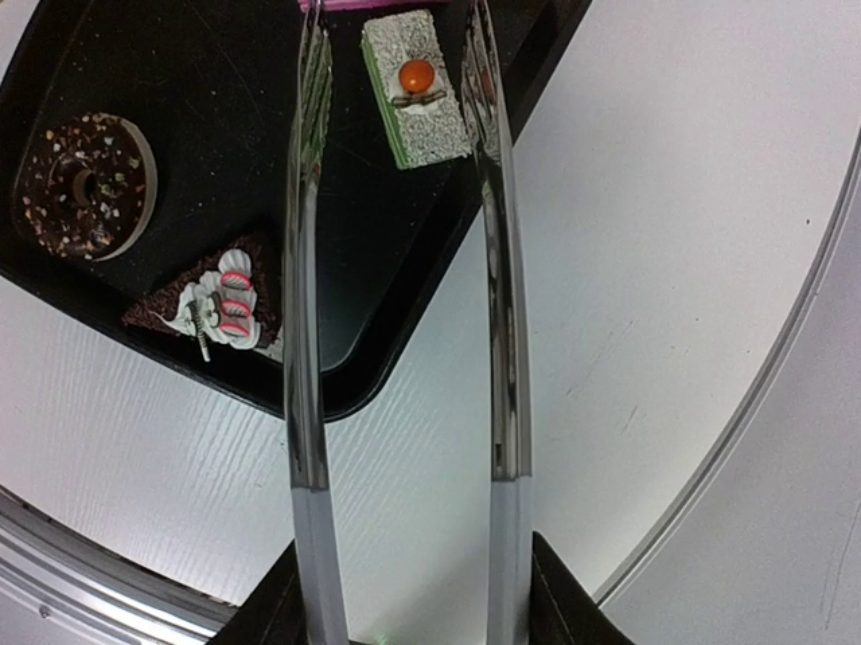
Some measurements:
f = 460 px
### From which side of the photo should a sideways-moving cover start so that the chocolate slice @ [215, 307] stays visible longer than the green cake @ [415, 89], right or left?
right

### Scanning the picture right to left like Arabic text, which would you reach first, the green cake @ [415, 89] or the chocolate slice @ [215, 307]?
the green cake

